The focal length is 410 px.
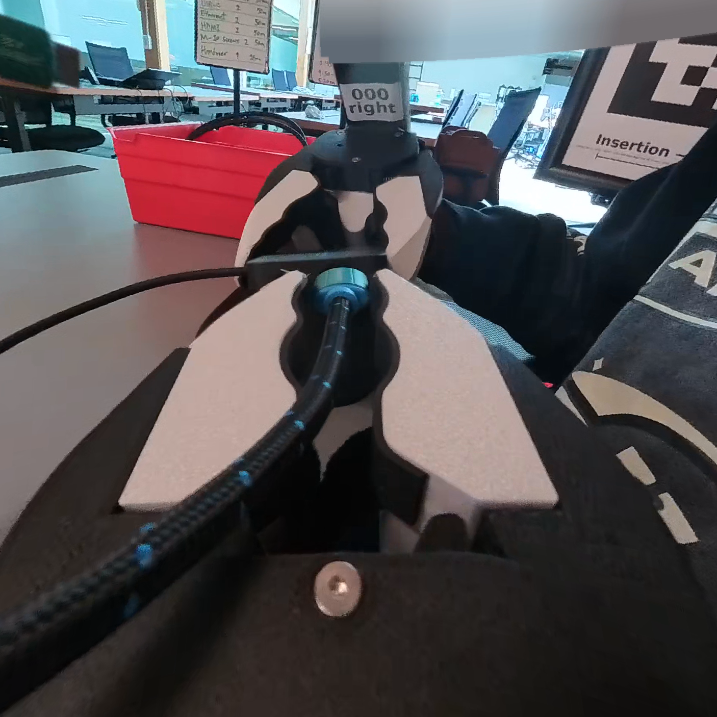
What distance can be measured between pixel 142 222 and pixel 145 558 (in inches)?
19.86

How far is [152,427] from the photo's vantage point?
75mm

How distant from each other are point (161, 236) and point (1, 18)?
32.7 centimetres

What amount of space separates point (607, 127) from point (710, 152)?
284 millimetres

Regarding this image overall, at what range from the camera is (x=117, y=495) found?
2.58 inches

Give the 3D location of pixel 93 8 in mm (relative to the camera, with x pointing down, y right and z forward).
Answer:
(-4047, -3064, 4130)

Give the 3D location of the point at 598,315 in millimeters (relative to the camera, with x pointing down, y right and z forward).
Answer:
(-34, 174, 305)

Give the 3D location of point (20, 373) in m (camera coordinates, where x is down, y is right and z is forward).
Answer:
(0.007, -0.195, 0.232)

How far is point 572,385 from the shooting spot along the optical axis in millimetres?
223

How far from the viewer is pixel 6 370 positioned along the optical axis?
232 millimetres

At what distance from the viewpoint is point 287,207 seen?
8.86 inches

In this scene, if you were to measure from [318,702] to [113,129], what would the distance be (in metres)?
0.516

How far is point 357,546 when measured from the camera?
0.591 ft

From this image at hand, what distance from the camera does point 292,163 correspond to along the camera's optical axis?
253mm

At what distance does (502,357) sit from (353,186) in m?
0.200

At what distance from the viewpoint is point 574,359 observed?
319 millimetres

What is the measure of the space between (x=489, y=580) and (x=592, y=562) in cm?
1.7

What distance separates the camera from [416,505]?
74 mm
